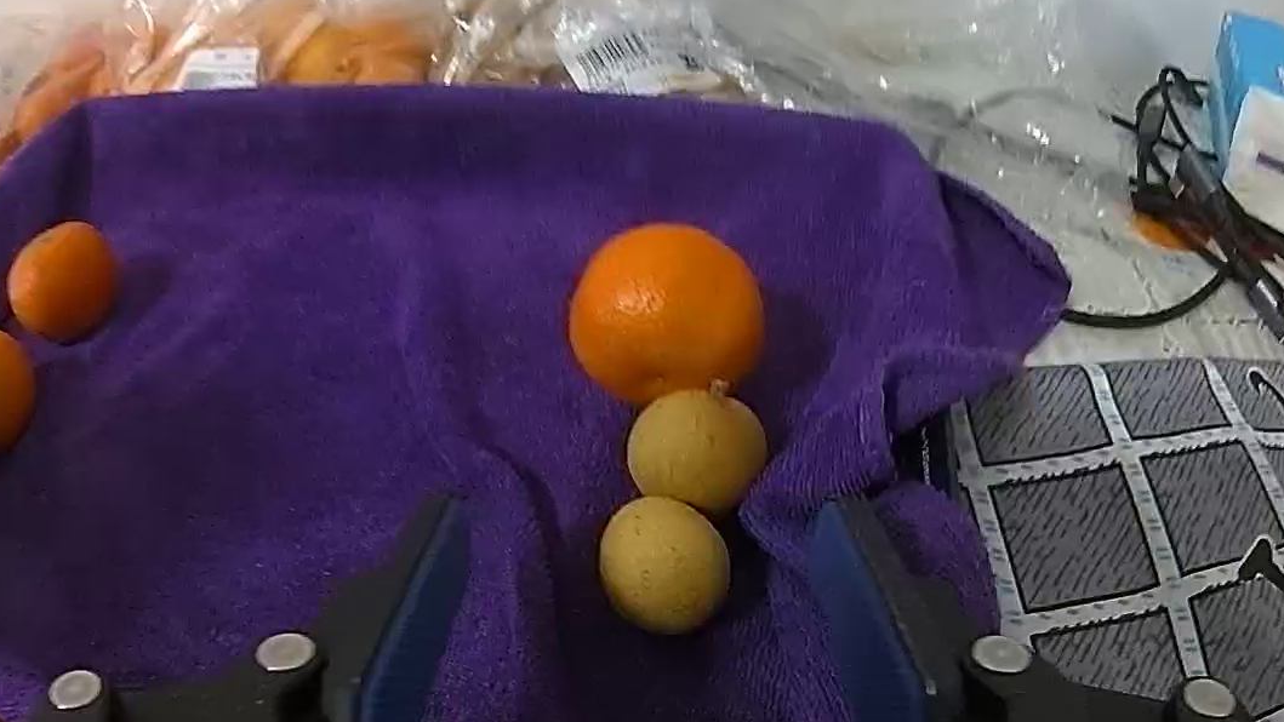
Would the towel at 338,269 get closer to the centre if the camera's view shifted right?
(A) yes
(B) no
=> B
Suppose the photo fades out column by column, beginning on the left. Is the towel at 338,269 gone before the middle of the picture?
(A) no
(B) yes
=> B
